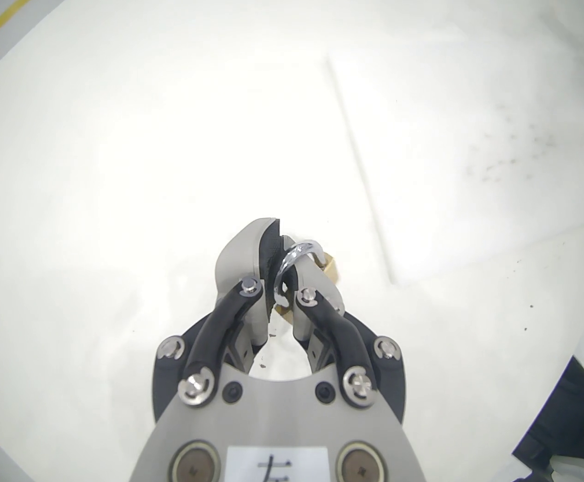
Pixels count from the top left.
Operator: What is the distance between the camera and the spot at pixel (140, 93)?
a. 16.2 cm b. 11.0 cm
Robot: a
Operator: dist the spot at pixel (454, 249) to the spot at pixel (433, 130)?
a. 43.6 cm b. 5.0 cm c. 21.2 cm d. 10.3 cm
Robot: d
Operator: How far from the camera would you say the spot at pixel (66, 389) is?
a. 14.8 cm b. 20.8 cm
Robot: a
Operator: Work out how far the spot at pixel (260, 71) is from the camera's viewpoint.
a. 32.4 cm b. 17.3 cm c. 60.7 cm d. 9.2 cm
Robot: b
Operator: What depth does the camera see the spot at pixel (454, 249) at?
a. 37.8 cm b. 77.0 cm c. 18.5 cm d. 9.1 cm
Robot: c
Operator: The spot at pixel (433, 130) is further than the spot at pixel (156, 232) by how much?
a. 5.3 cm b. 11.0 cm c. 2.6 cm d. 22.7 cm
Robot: c
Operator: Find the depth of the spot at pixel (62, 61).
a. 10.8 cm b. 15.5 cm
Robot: b
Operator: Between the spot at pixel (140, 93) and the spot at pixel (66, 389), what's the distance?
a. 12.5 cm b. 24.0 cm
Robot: b
